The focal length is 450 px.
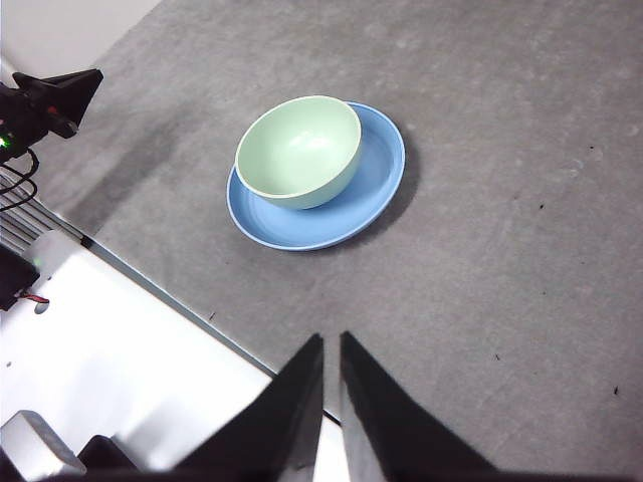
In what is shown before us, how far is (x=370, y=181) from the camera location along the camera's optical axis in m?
0.48

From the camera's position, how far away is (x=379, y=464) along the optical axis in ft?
0.23

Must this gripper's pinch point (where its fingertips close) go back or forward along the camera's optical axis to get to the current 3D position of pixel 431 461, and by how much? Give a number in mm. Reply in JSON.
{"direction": "back", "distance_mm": 55}

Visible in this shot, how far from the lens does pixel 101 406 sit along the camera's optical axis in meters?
0.43

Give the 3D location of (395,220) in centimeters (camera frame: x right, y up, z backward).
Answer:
(6.5, 1.9, -44.8)

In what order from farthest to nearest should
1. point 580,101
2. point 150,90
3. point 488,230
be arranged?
1. point 150,90
2. point 580,101
3. point 488,230

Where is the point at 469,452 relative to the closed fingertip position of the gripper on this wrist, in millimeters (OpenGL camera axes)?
(21, -4, 52)

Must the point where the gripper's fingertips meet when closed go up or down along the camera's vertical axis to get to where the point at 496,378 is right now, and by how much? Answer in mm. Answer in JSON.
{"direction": "down", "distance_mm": 77}

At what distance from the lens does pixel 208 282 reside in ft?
1.56

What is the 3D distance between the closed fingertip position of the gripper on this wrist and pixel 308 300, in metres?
0.31

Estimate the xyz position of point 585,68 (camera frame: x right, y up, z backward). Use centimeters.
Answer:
(27.0, 18.1, -48.0)

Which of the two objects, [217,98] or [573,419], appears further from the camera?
[217,98]

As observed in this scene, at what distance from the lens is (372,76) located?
22.37 inches

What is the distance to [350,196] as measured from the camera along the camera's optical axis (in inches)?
18.68

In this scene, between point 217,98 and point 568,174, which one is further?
point 217,98

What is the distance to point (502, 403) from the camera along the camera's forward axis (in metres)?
0.34

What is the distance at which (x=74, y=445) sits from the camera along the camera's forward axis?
1.371 ft

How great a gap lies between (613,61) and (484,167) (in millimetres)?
185

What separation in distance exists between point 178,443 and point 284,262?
0.616ft

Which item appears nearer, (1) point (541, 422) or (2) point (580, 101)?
(1) point (541, 422)

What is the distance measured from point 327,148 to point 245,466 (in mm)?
457

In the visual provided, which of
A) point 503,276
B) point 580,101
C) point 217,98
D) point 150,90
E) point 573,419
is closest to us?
point 573,419

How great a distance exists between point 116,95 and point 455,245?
58.3cm

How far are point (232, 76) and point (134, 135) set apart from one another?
0.532 ft

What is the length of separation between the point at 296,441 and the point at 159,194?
1.758 feet

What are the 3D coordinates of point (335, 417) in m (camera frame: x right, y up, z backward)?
(0.004, -0.144, -0.369)

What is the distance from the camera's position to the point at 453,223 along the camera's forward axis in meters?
0.43
